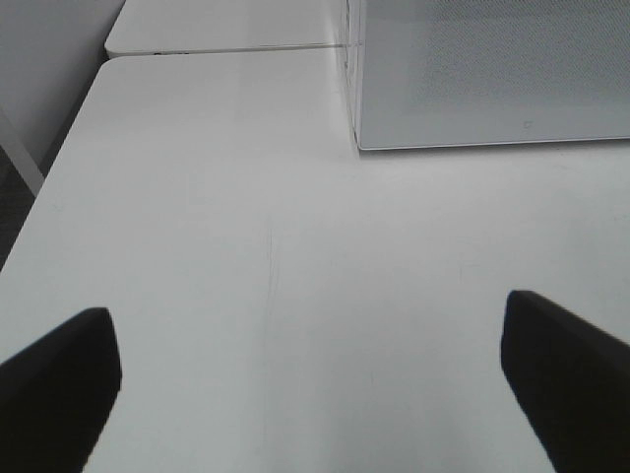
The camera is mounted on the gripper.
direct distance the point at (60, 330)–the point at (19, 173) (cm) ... 60.6
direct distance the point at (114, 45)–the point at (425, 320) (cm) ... 61.4
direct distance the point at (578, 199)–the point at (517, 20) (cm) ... 18.4
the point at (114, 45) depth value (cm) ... 73.3
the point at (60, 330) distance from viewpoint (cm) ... 10.3
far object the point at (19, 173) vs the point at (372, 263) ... point at (19, 173)
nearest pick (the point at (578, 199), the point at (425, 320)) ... point at (425, 320)
